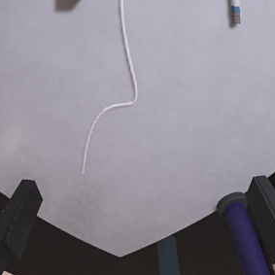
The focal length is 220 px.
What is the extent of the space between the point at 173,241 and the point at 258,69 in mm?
2122

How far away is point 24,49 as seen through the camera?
31.9 cm

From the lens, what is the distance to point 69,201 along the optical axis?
0.528 m

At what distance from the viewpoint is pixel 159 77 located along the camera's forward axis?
1.164 ft

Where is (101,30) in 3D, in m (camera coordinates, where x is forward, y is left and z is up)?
(0.310, 0.057, 0.167)

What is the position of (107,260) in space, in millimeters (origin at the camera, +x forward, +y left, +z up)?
(2487, 388, -1597)

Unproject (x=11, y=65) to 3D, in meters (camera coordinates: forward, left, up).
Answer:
(0.333, 0.229, 0.129)

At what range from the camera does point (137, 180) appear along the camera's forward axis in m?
0.485

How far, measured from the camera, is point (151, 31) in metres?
0.312

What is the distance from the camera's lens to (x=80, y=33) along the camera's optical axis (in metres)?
0.311

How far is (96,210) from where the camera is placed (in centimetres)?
54.7

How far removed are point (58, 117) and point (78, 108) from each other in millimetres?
45

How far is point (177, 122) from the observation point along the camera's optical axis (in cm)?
40.4

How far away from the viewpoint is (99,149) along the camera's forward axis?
43.5 cm
